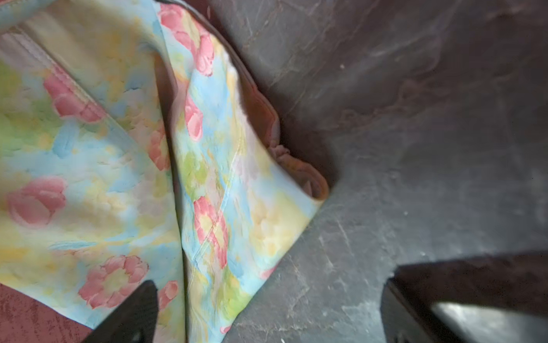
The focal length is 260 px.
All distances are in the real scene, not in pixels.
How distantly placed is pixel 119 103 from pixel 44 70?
43 millimetres

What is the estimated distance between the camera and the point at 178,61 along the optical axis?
16.4 cm

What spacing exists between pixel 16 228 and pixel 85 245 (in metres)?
0.047

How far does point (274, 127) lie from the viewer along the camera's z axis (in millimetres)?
121

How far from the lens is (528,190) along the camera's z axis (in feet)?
0.210

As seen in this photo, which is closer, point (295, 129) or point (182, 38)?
point (295, 129)

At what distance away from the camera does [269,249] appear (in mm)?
131

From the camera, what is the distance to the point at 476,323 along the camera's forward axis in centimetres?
8.1

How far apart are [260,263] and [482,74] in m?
0.118

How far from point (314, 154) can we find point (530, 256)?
0.232 feet

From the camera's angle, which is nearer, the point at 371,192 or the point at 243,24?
the point at 371,192

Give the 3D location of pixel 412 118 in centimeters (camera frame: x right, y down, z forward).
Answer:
(4.2, -1.5, 8.0)

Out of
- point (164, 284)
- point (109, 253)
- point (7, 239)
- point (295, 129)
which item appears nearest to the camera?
point (295, 129)

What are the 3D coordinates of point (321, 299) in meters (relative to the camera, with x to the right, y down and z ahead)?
(0.023, 0.058, 0.135)

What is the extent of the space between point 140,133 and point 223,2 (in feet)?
0.358

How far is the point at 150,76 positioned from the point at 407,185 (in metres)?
0.177

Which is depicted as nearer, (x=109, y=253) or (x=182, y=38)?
(x=182, y=38)

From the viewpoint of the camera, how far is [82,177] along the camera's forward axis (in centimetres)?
18.1

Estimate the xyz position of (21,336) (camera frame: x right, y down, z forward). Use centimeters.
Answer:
(-56.0, 34.1, 59.7)

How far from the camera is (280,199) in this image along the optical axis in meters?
0.112

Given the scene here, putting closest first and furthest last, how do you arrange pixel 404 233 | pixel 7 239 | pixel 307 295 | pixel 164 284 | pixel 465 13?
pixel 465 13 → pixel 404 233 → pixel 307 295 → pixel 7 239 → pixel 164 284

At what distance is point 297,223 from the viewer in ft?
0.378

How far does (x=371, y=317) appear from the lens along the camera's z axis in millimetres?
112
